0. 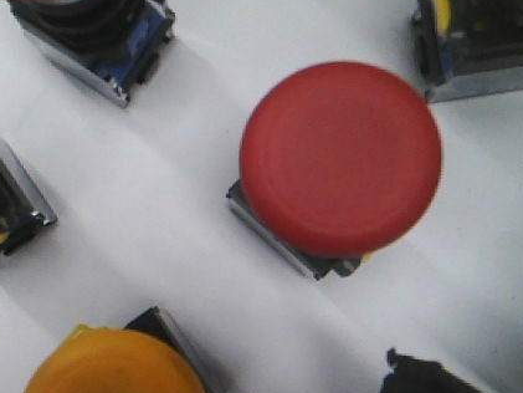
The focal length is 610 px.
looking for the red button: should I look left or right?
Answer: right
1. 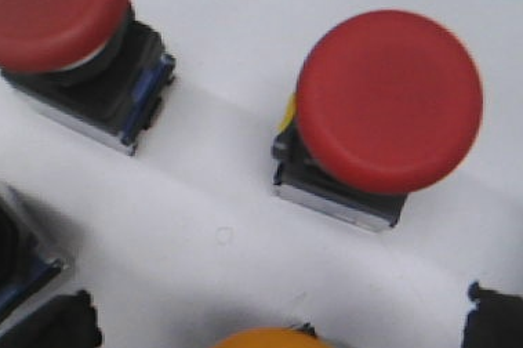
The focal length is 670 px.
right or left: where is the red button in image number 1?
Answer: right
